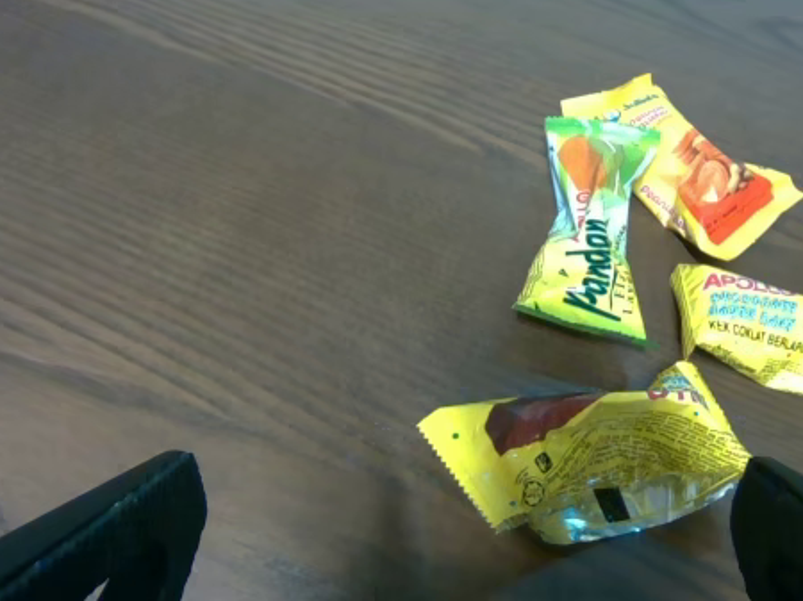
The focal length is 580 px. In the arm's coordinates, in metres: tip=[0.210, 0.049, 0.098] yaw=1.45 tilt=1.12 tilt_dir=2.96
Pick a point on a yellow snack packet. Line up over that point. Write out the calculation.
Yellow snack packet: at (589, 466)
Going straight down, the gripper lands at: (412, 599)
Error right in the picture ≈ 0.051 m
Error up in the picture ≈ 0.034 m
Picture right, in the arm's axes = (cos(yaw), sin(yaw)) = (cos(1.45), sin(1.45)) = (0.121, 0.993)
Picture up, in the arm's axes = (-sin(yaw), cos(yaw)) = (-0.993, 0.121)
Move = error right * picture right + error up * picture up = 0.051 * (0.121, 0.993) + 0.034 * (-0.993, 0.121) = (-0.028, 0.055) m
Goal = tip + move = (0.210, 0.049) + (-0.028, 0.055) = (0.182, 0.104) m
Length of the move = sqrt((-0.028)^2 + 0.055^2) = 0.062 m
Lined up before the move (within 0.02 m)? 0.062 >= 0.02, so no
